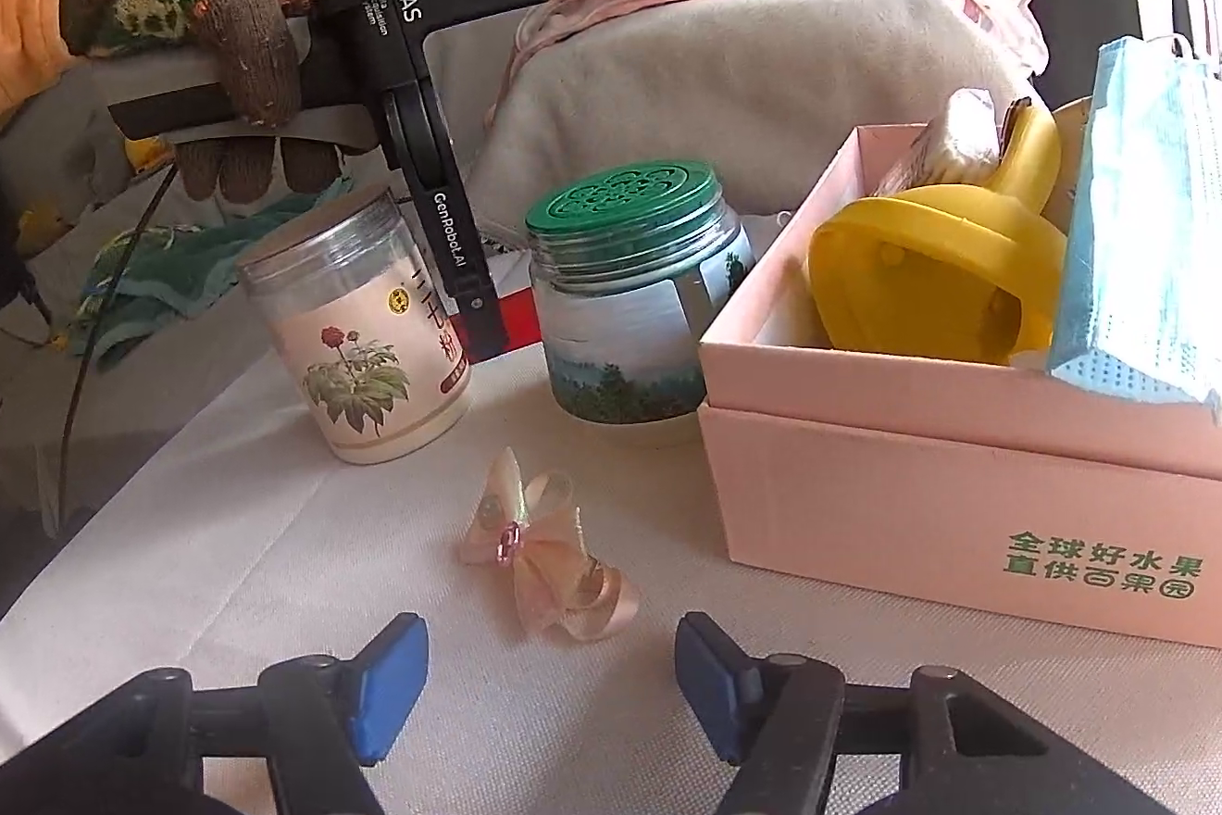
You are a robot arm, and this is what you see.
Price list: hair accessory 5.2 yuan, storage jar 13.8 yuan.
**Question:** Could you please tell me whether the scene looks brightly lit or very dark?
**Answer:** Brightly lit

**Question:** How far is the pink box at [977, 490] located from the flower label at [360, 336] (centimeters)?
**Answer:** Approximately 21 cm

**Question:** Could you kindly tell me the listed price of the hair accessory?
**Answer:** 5.2 yuan

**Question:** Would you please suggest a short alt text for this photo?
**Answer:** Gripper facing a tabletop of household items

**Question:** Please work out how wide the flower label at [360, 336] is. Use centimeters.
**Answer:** Approximately 7 cm

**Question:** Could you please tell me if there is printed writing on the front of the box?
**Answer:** Yes, there is

